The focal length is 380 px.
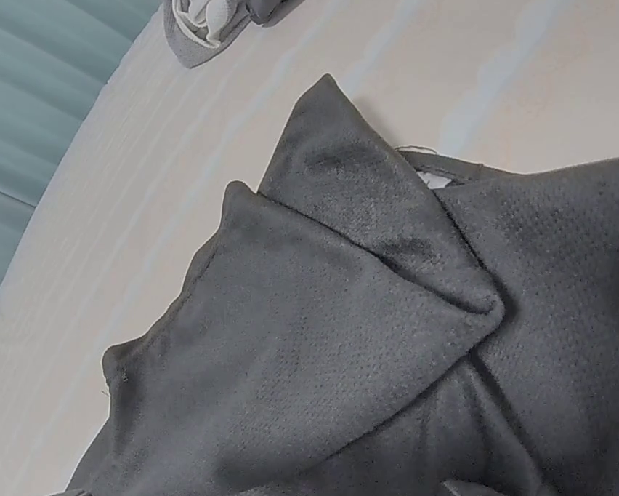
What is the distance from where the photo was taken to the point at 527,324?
0.279 feet

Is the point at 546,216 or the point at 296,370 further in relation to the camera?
the point at 296,370

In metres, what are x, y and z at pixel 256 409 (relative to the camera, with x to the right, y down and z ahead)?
(-0.016, 0.051, 0.111)

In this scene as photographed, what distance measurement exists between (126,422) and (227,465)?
84mm

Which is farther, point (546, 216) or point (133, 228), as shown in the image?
point (133, 228)

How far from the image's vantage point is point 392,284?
0.333 feet

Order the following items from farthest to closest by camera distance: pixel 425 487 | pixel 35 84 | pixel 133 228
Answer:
pixel 35 84 → pixel 133 228 → pixel 425 487

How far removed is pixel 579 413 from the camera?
0.07m

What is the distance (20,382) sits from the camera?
421 mm

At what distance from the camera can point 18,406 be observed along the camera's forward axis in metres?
0.39

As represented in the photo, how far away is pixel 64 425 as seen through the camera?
10.36 inches

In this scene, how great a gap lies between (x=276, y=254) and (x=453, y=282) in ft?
0.23

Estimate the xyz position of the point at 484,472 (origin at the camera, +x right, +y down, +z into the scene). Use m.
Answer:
(0.045, 0.053, 0.079)

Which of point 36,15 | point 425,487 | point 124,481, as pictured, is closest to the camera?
point 425,487

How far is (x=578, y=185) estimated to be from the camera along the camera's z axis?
0.09 metres

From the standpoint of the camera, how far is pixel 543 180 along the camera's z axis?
0.09m

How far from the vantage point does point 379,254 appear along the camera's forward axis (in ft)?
0.38

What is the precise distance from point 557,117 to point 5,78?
5.392ft

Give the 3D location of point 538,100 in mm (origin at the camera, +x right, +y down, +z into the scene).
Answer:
(81, -53, 123)

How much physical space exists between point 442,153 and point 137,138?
40.4cm

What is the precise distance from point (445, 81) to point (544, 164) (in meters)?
0.06

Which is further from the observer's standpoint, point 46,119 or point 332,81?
point 46,119

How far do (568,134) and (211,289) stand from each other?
0.15 m
